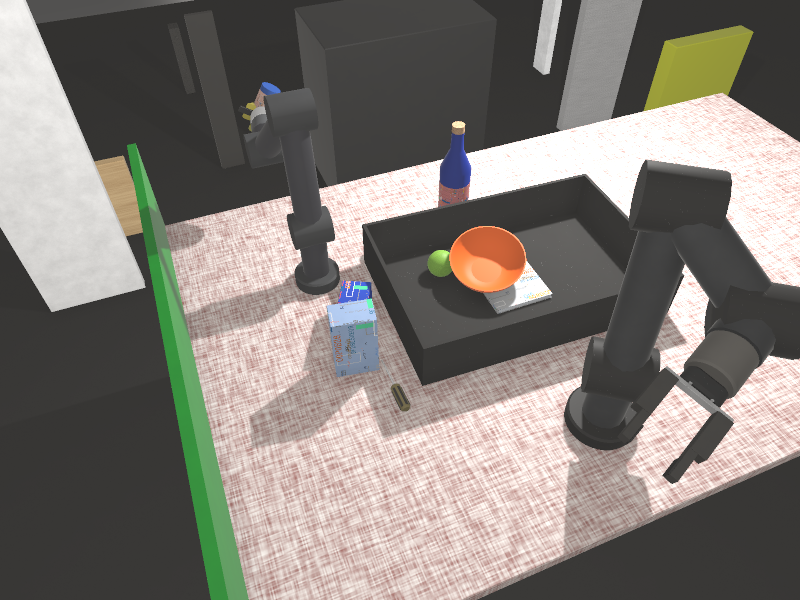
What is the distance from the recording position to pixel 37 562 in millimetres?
1901

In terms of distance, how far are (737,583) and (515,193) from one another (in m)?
1.353

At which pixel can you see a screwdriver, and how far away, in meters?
(399, 394), 1.243 meters

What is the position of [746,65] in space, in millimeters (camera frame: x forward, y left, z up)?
(4139, -2307, 1562)

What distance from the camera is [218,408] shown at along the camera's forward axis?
124.7cm

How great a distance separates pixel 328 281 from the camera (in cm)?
144.8

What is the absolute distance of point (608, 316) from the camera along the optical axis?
1343mm

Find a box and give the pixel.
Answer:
(354,337)

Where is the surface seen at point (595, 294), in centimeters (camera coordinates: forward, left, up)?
(145.8, -45.8, 1.3)

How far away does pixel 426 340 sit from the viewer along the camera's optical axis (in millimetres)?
1363

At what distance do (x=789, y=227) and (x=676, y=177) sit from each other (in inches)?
39.16

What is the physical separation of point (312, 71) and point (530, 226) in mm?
1635

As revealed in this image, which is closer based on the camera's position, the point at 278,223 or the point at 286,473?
the point at 286,473

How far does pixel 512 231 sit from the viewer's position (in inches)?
63.66

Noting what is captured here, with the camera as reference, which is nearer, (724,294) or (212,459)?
(724,294)

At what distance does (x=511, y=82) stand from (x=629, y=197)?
8.310 feet

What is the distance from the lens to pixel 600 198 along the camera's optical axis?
1544 mm

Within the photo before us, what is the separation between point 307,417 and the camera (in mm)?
1231

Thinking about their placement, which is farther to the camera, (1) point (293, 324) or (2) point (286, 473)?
(1) point (293, 324)
